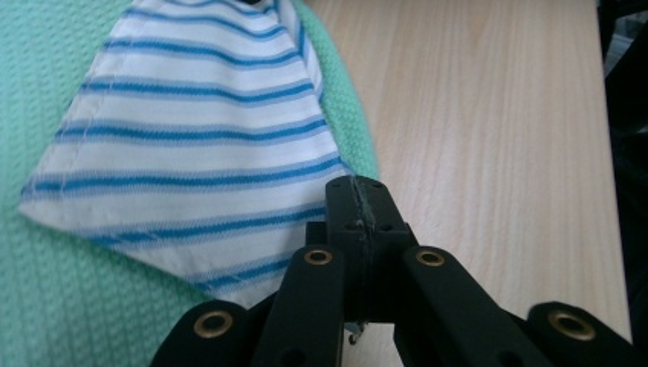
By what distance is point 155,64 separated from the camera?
0.128 meters

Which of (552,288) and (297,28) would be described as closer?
(552,288)

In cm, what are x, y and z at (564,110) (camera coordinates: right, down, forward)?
(11.2, -3.4, 15.3)

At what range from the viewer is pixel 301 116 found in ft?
0.367

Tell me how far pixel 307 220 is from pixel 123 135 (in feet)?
0.192

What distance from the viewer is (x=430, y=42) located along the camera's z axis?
15.8 centimetres

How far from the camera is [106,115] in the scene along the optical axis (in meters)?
0.096

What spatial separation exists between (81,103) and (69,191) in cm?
2.7

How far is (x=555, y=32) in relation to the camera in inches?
6.71

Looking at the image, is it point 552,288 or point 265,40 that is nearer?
point 552,288

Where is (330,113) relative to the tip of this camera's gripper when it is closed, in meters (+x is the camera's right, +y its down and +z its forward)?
(-0.007, -0.034, 0.013)

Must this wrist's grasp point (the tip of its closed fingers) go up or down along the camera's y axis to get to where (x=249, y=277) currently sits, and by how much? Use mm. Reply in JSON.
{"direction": "down", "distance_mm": 18}

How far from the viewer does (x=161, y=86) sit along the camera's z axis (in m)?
0.121

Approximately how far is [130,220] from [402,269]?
0.073 metres

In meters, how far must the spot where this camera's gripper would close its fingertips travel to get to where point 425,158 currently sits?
0.042

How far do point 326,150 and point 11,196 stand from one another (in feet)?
0.344

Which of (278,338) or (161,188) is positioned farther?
(161,188)

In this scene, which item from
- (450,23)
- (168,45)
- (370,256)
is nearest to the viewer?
(370,256)

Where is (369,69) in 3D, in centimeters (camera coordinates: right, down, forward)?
(2.0, -5.1, 14.8)

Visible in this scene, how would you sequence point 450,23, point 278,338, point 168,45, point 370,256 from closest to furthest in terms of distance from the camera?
point 278,338 → point 370,256 → point 168,45 → point 450,23

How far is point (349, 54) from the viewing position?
149mm

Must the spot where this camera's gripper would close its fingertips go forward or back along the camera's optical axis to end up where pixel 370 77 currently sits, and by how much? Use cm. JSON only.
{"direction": "forward", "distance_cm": 3.3}

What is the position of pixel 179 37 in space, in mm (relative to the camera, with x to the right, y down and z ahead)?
(-58, -59, 133)

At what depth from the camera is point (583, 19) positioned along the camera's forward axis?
177 mm

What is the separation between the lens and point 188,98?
110mm

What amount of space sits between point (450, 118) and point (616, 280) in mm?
89

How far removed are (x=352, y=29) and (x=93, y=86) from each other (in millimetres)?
108
